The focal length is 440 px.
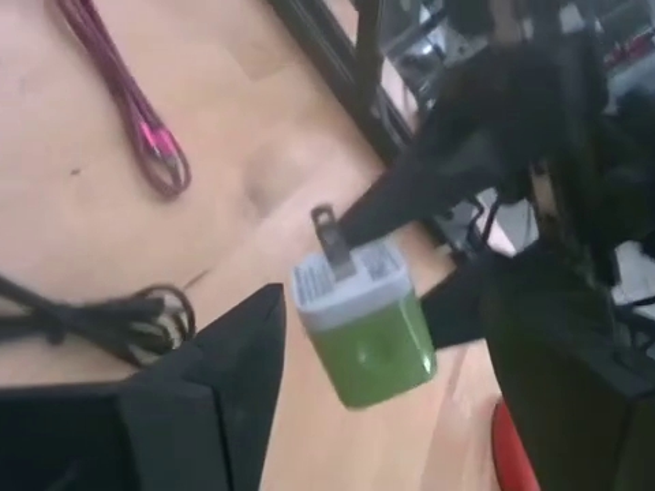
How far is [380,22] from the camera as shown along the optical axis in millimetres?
435

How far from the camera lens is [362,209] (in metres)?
0.140

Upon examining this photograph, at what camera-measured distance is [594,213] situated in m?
0.148

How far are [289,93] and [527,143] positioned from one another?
1.089 ft

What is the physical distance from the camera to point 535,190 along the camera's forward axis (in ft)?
0.525

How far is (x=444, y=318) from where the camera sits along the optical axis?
15.9 cm

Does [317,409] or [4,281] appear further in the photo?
[317,409]

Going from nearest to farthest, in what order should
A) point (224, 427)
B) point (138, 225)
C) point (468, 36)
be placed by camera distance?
point (224, 427)
point (468, 36)
point (138, 225)

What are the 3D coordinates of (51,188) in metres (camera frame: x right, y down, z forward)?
(-0.143, -0.030, 0.236)

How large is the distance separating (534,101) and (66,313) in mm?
211

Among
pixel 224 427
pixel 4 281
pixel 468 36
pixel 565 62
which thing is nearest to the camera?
pixel 224 427

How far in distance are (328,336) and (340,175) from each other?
32.8cm

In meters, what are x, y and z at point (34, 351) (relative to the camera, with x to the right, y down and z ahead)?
(-0.131, 0.047, 0.204)

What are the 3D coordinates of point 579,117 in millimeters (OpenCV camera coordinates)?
(78, -40, 133)

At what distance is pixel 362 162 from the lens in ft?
1.549

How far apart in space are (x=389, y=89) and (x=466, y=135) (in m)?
0.451

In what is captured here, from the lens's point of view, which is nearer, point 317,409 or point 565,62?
point 565,62

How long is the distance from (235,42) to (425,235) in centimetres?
28.2

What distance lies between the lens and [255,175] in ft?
1.148

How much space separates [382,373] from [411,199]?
52 mm

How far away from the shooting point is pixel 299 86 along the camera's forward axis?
442mm

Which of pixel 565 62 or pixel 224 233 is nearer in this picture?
pixel 565 62

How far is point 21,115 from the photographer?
24.0cm
